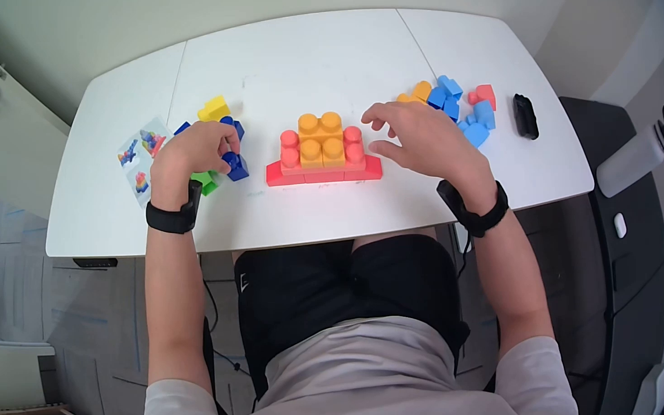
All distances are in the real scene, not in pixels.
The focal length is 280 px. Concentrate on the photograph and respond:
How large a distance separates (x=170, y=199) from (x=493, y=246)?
388mm

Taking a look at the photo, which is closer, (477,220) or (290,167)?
(477,220)

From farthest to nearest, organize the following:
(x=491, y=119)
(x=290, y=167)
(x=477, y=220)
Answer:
(x=491, y=119) → (x=290, y=167) → (x=477, y=220)

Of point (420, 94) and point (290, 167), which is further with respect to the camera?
point (420, 94)

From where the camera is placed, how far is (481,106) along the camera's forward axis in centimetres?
46.1

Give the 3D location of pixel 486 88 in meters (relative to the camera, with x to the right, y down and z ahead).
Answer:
(0.345, -0.249, 0.500)

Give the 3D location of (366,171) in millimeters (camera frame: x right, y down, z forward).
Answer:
(58, -59, 457)

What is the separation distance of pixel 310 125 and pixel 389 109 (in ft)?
0.397

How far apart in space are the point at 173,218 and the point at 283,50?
48.7 cm

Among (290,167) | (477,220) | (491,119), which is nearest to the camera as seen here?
(477,220)

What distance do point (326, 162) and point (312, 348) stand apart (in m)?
0.284

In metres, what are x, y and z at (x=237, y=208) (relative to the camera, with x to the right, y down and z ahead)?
(-0.159, 0.002, 0.452)

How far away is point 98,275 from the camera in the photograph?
1051 mm

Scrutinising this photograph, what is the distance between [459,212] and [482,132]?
256 mm

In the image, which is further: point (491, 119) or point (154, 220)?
point (491, 119)

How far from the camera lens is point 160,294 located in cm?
29.1

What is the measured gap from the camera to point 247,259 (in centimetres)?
54.2

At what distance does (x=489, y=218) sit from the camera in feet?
0.914

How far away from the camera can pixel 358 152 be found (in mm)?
404

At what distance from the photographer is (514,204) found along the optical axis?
496 mm

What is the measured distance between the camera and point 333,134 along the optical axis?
38.8 centimetres

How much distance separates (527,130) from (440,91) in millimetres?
240

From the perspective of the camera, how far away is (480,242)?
0.308 m
